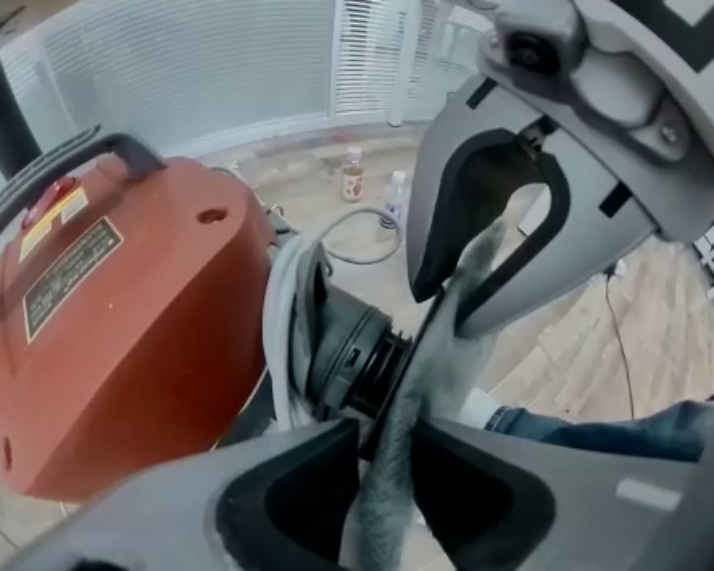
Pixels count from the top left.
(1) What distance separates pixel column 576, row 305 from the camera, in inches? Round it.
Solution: 25 inches
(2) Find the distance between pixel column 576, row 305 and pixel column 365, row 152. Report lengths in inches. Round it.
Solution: 41 inches
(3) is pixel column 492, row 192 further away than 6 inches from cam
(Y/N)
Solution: N
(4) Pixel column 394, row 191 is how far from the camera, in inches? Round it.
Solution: 25 inches
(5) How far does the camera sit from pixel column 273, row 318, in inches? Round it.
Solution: 4 inches
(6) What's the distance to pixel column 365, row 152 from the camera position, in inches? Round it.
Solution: 39 inches
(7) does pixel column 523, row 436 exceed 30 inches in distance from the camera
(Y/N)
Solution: N
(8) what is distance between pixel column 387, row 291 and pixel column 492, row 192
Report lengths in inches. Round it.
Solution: 20 inches
